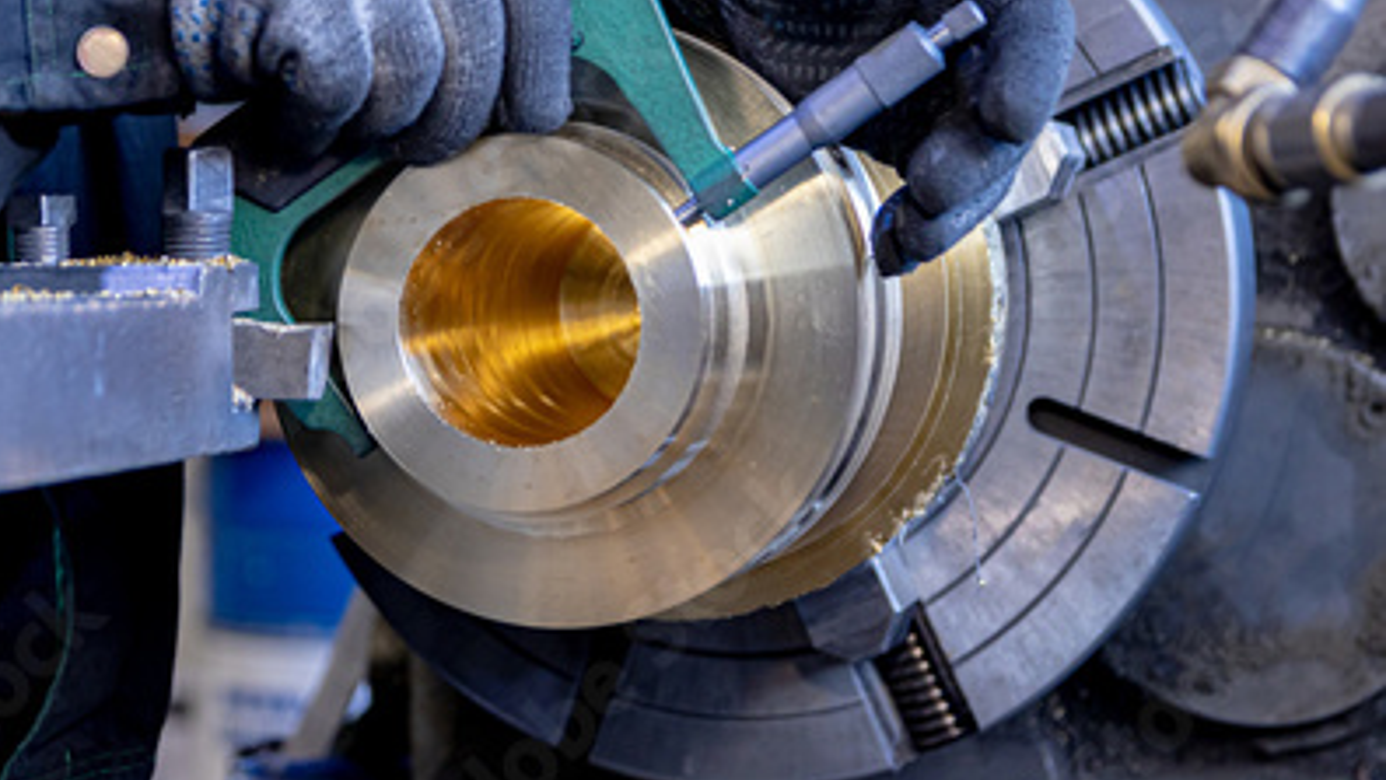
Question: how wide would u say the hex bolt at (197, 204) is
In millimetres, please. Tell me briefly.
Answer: Something like 20 mm.

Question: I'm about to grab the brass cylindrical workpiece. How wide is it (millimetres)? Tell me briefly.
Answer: I'd estimate 242 mm.

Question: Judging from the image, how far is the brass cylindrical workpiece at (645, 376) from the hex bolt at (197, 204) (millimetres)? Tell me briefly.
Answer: They're about 158 mm apart.

